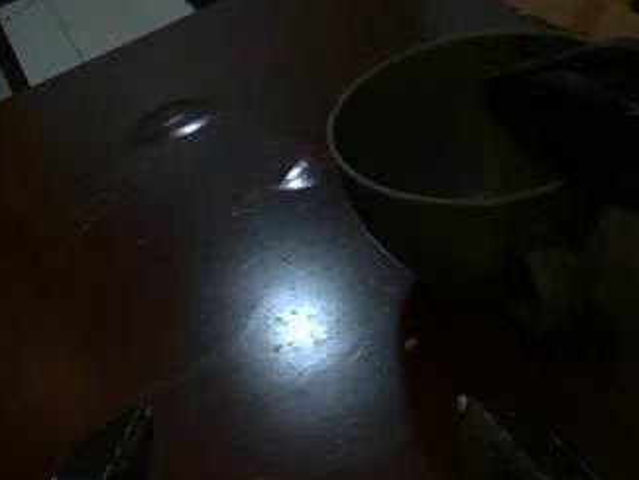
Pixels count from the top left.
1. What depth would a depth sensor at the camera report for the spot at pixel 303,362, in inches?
About 11.0in.
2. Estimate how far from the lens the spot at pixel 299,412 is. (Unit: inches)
About 10.4in.
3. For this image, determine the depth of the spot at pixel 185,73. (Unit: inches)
About 18.8in.
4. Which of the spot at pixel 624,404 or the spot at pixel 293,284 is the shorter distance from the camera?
The spot at pixel 624,404.
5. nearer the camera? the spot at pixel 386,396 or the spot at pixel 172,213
The spot at pixel 386,396.
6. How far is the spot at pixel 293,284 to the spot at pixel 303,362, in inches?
About 1.7in.
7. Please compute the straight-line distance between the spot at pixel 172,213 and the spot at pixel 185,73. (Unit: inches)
About 5.4in.
